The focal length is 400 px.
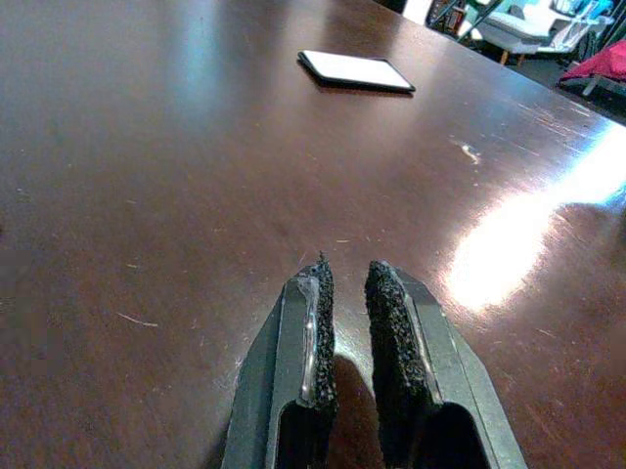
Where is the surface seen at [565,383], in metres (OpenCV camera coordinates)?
(0.089, 0.055, 0.139)

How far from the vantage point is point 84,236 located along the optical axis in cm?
13.6

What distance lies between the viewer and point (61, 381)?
100 mm

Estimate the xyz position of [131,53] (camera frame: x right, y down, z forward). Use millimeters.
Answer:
(-119, -115, 257)

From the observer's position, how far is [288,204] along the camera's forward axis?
7.02 inches

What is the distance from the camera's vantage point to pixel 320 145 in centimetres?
22.9

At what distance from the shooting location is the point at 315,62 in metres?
0.326

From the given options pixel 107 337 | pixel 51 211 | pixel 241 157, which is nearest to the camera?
pixel 107 337

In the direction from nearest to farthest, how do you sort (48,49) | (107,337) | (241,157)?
(107,337) → (241,157) → (48,49)

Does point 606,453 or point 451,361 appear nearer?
point 451,361

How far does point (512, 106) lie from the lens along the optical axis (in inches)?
15.47

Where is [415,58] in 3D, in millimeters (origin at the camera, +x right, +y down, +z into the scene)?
(112, -190, 437)

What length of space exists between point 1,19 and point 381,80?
26.6 centimetres

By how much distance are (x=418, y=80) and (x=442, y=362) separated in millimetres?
356

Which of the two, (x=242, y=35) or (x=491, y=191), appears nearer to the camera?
(x=491, y=191)

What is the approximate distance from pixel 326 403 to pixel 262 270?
0.082 m

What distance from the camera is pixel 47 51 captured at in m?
0.230

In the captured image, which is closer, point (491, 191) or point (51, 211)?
point (51, 211)

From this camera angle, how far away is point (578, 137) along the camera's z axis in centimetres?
36.8

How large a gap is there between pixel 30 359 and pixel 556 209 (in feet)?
0.879

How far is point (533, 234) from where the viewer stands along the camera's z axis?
0.700 feet

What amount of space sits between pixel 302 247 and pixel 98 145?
4.07 inches

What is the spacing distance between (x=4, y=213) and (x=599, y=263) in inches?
10.54
